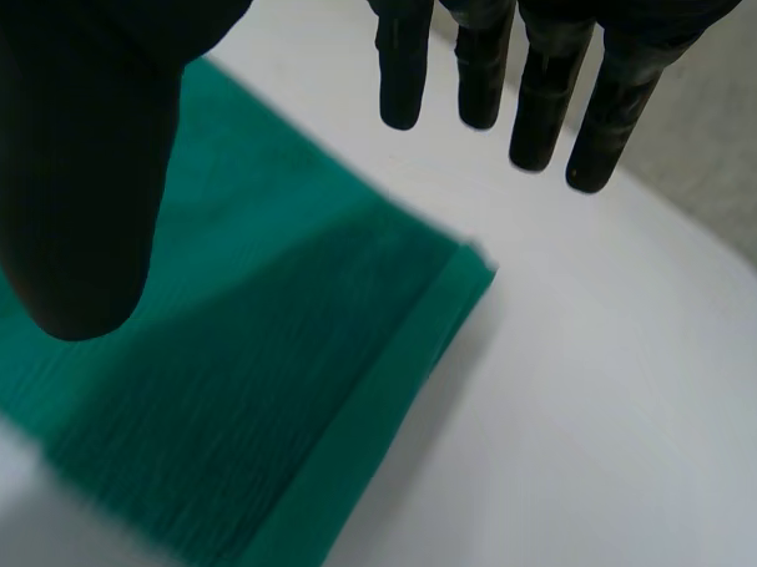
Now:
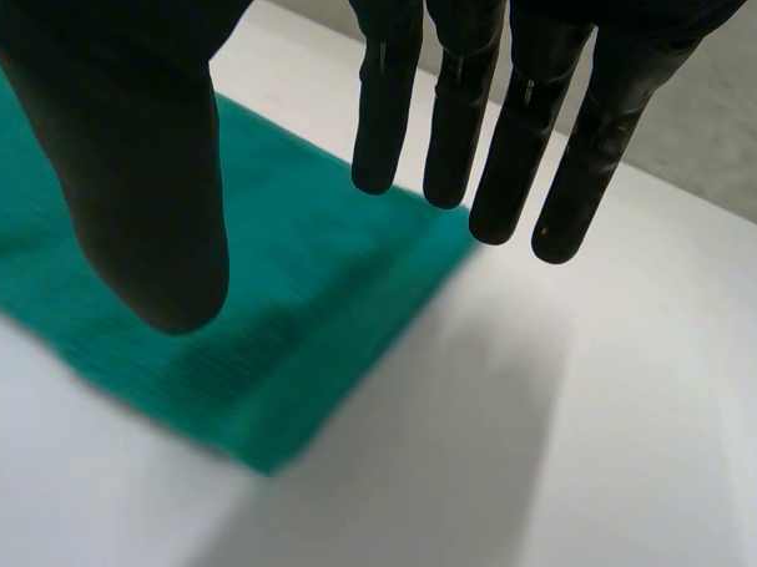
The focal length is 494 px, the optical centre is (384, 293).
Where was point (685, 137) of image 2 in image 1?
[688, 155]
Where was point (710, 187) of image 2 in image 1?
[701, 209]
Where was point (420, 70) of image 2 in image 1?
[433, 34]
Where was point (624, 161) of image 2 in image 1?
[624, 168]
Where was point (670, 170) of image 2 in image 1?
[667, 185]
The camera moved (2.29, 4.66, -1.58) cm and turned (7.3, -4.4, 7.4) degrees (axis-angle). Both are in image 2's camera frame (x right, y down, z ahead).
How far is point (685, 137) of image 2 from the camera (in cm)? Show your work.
In image 1: (688, 155)
Lens distortion: small
Without the rotation = (688, 155) rotated by (-7.3, 4.4, -7.4) degrees = (715, 175)
Shift in y = 175 − 137 = 38 px
Pixels from centre = 175 − 293 = -118 px
Depth = (focal length × move down − pixels from centre × move ahead) ÷ shift = (494 × 4.66 − (-118) × (-1.58)) ÷ 38 = (2302.04 − 186.44) ÷ 38 = 2115.6 ÷ 38 = 55.7 cm
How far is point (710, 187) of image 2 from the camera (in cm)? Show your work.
In image 1: (701, 209)
Lens distortion: small
Without the rotation = (701, 209) rotated by (-7.3, 4.4, -7.4) degrees = (740, 226)
Shift in y = 226 − 187 = 39 px
Pixels from centre = 226 − 293 = -67 px
Depth = (focal length × move down − pixels from centre × move ahead) ÷ shift = (494 × 4.66 − (-67) × (-1.58)) ÷ 39 = (2302.04 − 105.86) ÷ 39 = 2196.18 ÷ 39 = 56.3 cm
